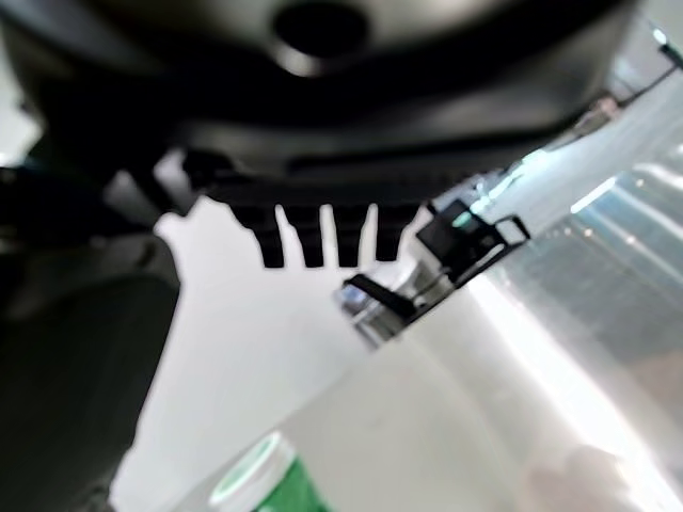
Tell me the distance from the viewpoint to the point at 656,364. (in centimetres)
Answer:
19.9
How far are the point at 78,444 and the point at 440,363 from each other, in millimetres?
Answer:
356
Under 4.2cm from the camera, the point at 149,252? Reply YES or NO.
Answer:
NO
